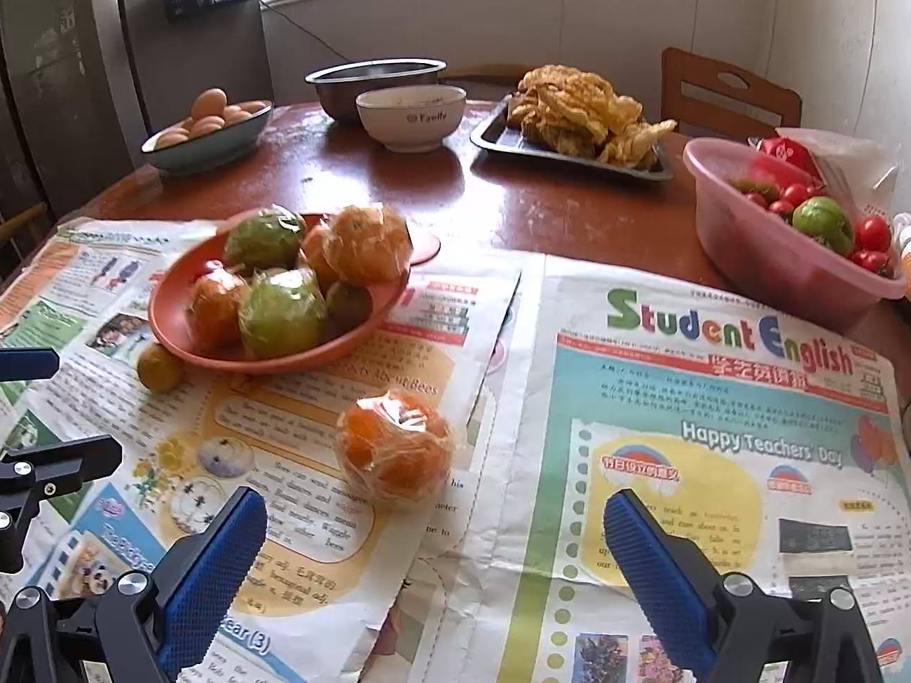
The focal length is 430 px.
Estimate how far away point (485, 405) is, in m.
0.187
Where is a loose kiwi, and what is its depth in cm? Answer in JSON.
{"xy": [160, 367], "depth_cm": 18.4}
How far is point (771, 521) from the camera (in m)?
0.138
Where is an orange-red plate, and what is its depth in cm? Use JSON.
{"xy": [174, 328], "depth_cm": 21.1}
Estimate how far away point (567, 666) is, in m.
0.114
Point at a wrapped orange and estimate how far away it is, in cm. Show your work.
Position in the image: (394, 451)
Opposite edges: (355, 403), (436, 489)
Apparent span = √((436 − 355)² + (489 − 403)²) = 118 px
Physical span ≈ 4.1 cm
Depth = focal length × physical span ÷ apparent span = 430 × 4.1 ÷ 118 = 14.9 cm
